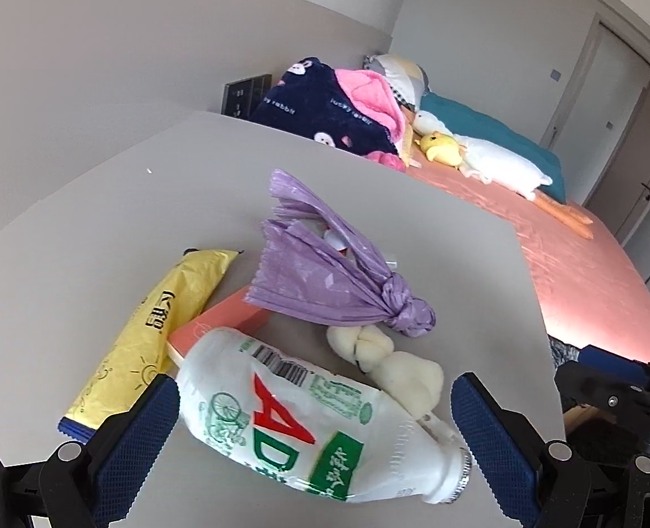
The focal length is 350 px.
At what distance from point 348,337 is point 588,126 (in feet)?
15.151

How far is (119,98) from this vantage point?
0.958 ft

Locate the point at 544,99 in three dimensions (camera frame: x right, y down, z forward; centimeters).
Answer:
(191.4, -148.4, 233.9)

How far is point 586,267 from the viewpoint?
117.2cm

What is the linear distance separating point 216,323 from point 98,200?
19.2 centimetres

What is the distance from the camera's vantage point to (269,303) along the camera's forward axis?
148mm

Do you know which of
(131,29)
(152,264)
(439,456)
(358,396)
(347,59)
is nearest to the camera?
(439,456)

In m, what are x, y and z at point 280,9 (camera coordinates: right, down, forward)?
(-0.081, -0.492, 0.530)

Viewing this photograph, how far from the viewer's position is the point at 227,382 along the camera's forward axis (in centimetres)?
13.6

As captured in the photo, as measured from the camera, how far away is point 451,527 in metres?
0.138

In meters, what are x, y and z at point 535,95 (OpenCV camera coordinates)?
(1.825, -1.503, 2.343)

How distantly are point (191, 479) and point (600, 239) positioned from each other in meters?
2.208

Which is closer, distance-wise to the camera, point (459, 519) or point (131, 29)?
point (459, 519)

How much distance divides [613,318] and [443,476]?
1309 mm

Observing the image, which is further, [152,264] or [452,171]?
[452,171]

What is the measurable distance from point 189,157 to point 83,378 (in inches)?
10.91

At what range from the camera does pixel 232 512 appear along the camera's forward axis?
4.89 inches

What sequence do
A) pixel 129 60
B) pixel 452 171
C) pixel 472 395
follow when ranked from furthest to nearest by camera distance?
pixel 452 171
pixel 129 60
pixel 472 395

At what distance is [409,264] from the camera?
305 millimetres

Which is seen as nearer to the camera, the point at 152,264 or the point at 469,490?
the point at 469,490

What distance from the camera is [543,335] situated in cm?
28.6

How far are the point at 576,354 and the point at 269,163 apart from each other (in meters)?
0.527

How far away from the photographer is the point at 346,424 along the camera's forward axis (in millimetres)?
146
